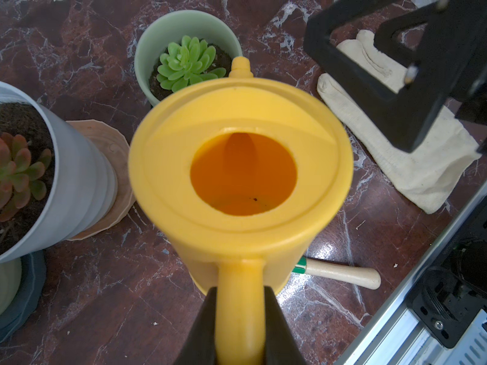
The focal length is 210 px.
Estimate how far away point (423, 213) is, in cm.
28.6
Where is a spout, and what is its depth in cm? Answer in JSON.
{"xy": [239, 66], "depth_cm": 10.7}
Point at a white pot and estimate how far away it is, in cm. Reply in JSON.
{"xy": [83, 190], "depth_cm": 17.3}
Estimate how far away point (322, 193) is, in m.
0.07
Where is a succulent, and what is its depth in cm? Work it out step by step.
Pixel: (189, 57)
Endpoints: (157, 71), (215, 52)
Size in pixels = √((215 − 157)² + (71 − 52)²) = 61 px
Physical size ≈ 5.9 cm
Distance = focal length × physical size / size in pixels = 210 × 5.9 / 61 = 20.3 cm
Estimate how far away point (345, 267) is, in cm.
24.9
